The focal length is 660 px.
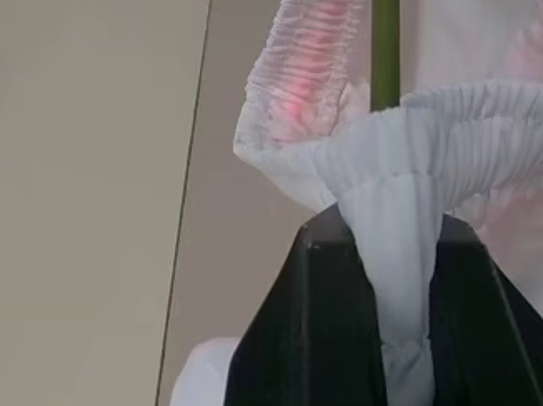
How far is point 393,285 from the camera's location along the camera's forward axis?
0.227 feet

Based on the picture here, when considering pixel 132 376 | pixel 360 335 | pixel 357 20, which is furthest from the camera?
pixel 132 376

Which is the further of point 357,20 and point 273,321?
point 357,20

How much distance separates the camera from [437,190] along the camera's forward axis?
0.075 m

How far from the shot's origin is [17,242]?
0.400 meters

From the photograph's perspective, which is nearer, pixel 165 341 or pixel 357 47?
pixel 357 47

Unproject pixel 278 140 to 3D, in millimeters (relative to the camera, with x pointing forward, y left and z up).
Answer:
(135, -2, 13)

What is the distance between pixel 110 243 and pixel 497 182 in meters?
0.293

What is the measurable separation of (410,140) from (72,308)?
12.11 inches

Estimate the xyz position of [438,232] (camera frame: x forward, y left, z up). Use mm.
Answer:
(73, -19, -3)

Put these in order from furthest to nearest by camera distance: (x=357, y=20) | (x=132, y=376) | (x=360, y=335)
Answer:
(x=132, y=376) → (x=357, y=20) → (x=360, y=335)

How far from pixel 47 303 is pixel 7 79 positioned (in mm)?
217

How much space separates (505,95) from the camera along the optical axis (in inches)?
3.52

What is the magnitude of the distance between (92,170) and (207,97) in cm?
8.3

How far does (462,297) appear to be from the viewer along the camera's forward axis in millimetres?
65

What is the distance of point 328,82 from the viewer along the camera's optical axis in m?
0.141

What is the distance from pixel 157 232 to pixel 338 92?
0.730 ft

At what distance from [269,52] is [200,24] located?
11.86 inches

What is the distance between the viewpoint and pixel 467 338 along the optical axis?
62 mm

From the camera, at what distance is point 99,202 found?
0.382 meters

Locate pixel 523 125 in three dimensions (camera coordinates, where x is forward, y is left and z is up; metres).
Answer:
(0.093, -0.036, 0.011)

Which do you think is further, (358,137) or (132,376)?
(132,376)

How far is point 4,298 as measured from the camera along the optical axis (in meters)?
0.380
